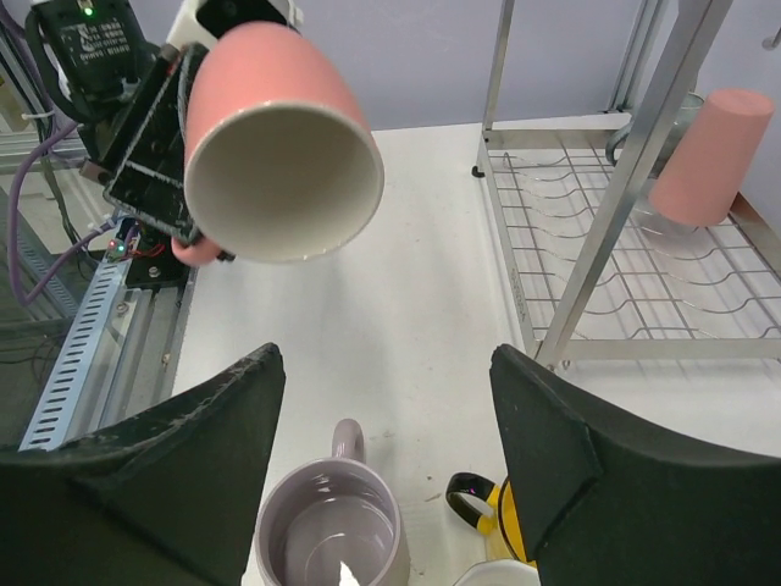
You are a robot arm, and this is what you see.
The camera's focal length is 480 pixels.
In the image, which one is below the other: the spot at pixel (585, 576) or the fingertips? The spot at pixel (585, 576).
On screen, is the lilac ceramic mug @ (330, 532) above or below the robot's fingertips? Below.
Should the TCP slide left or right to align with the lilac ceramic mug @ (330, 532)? Left.
